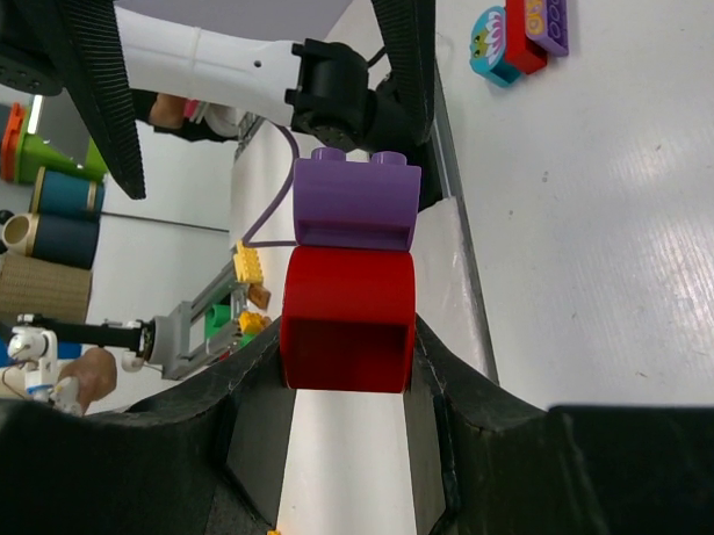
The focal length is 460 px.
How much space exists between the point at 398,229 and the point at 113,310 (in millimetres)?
2345

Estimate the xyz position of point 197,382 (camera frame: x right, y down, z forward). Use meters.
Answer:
(-0.030, 0.022, 0.087)

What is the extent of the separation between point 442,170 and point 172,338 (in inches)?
30.90

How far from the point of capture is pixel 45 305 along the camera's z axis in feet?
6.390

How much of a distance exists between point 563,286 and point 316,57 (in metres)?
0.290

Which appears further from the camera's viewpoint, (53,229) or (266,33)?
(53,229)

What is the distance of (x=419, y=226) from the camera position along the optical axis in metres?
0.474

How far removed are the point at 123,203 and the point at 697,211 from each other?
2437 millimetres

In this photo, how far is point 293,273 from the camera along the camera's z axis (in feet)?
0.366

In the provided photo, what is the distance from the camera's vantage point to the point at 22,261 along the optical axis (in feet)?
6.442

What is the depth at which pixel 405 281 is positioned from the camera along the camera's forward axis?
0.363 ft

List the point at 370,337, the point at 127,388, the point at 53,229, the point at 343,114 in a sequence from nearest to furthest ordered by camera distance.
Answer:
1. the point at 370,337
2. the point at 343,114
3. the point at 127,388
4. the point at 53,229

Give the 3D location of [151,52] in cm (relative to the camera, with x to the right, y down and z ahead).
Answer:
(-17.5, -18.3, 38.6)

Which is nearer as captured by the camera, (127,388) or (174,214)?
(127,388)

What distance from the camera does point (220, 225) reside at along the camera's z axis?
2496 mm

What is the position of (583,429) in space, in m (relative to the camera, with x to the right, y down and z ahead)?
(0.016, 0.012, 0.032)

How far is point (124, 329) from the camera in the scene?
39.07 inches

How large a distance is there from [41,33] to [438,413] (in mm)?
125

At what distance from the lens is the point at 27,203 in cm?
224.0

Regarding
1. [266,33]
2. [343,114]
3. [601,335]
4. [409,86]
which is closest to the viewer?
[409,86]

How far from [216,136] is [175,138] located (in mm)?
1099

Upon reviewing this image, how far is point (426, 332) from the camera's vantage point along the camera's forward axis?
120 mm

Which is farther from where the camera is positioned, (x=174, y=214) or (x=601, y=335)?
(x=174, y=214)
